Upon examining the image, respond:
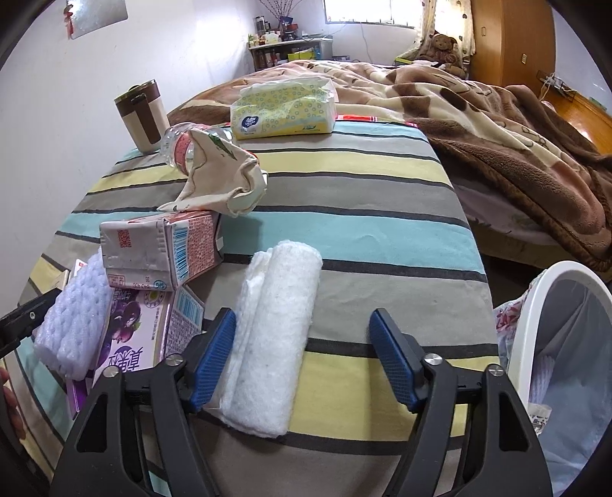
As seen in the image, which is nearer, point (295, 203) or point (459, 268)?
point (459, 268)

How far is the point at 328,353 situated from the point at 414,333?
48 mm

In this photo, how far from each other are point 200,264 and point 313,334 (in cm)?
7.4

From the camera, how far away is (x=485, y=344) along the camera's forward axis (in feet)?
0.317

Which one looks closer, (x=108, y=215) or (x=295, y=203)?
(x=295, y=203)

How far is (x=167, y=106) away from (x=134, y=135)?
122.1 cm

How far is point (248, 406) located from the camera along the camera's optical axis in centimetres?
8.3

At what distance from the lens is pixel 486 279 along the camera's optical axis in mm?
123

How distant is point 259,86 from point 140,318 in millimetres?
310

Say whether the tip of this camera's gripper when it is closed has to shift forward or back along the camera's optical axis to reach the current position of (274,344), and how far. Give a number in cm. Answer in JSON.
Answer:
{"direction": "back", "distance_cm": 3.2}

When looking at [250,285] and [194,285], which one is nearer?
[250,285]

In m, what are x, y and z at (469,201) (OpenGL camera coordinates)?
(0.301, 0.092, -0.333)

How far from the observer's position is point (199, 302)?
13.0cm

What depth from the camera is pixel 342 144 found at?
0.246 metres

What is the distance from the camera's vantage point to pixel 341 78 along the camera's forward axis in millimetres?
740

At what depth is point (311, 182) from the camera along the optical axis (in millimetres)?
203

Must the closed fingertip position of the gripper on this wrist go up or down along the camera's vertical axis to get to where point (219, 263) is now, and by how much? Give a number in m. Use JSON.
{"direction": "up", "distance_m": 0.030}

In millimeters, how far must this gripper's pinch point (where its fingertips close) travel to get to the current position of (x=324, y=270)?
33

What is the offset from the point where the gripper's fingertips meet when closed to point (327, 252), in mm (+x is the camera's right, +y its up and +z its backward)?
(17, 37, -23)

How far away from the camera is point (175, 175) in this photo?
0.834 feet

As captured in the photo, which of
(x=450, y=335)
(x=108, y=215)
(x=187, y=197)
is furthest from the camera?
(x=108, y=215)

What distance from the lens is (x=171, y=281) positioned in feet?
0.311

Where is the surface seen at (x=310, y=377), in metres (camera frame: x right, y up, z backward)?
(0.005, -0.061, -0.105)

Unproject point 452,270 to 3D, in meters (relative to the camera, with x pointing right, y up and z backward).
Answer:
(0.099, -0.011, -0.131)

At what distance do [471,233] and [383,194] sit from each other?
0.265ft

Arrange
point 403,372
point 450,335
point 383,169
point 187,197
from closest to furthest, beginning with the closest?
1. point 403,372
2. point 450,335
3. point 187,197
4. point 383,169

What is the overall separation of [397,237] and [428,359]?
98mm
